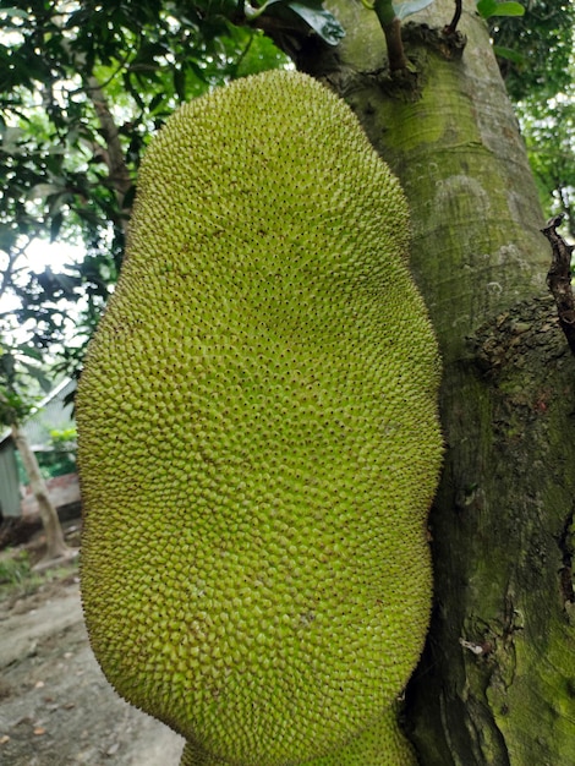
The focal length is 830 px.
How far into the scene is the green jackfruit at x=263, y=439, counting from the camera?

I'd say 23 inches.

Is distance camera to the point at x=455, y=362 smaller than 50 inches? (Y/N)

Y

how far away is the point at x=206, y=545 from the camera in this shot

It's 23 inches away.

